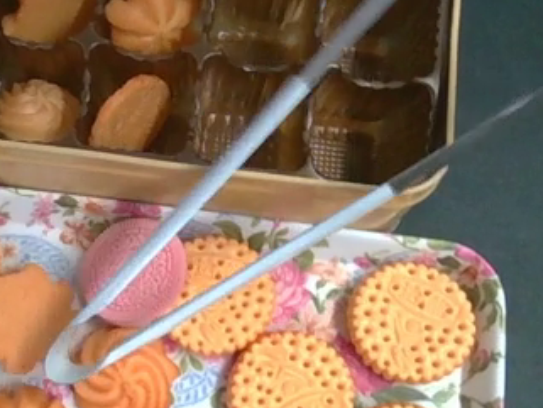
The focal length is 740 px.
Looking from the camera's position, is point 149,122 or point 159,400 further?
point 149,122

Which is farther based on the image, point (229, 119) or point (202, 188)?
point (229, 119)

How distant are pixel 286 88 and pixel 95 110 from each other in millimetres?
74

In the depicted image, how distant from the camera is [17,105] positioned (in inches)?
11.28

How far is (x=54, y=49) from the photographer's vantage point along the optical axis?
28.9cm

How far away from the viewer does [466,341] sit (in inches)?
11.68

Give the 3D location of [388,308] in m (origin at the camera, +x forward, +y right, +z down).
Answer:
(0.297, 0.043, 0.041)

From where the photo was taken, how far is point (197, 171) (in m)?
0.268

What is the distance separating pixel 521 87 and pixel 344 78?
10.0cm

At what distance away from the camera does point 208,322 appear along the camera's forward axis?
0.286 m

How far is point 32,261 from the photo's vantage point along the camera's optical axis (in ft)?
0.966

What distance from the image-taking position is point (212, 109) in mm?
302

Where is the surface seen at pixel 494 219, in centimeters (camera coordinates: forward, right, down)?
(33.1, 9.0, 0.7)

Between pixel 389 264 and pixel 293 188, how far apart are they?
0.203ft

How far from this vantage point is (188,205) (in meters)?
0.278

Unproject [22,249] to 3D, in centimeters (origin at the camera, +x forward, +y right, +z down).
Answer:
(29.5, -10.3, 1.8)

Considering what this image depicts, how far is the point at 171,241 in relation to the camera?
0.943 feet

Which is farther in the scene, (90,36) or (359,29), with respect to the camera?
(359,29)

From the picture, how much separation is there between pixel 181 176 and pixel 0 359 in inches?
3.87

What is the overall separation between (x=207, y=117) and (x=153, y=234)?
0.172 feet

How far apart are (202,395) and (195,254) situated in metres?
0.056
